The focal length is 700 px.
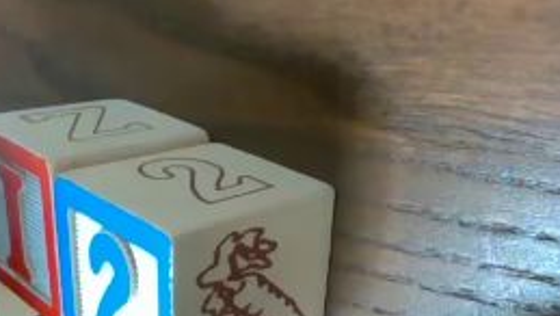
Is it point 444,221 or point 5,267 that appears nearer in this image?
point 444,221

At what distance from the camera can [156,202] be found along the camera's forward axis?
96 millimetres

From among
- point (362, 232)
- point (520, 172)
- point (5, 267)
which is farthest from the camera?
point (5, 267)

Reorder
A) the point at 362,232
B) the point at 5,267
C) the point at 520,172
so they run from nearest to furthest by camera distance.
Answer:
the point at 520,172 → the point at 362,232 → the point at 5,267

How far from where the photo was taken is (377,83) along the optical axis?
9.7cm

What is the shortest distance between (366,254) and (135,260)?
33 mm

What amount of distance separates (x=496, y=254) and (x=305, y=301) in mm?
33

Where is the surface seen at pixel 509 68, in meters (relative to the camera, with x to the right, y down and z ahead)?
(0.027, -0.010, 0.082)

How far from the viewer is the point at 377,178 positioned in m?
0.10

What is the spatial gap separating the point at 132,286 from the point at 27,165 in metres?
0.03

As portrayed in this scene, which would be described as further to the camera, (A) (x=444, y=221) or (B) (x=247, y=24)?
(B) (x=247, y=24)

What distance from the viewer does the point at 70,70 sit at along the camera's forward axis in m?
0.16

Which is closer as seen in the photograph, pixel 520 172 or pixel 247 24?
pixel 520 172

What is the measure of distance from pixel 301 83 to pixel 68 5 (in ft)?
0.23

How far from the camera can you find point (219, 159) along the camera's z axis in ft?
0.37

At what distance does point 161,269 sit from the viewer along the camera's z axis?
9.0cm

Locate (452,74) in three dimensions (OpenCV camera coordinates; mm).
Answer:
(22, -10, 88)

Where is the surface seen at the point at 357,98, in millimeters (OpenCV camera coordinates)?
(11, -8, 100)

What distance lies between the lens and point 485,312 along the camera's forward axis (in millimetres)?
89

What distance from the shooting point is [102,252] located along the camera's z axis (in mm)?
99

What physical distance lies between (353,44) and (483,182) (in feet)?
0.09

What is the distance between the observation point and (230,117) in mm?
121
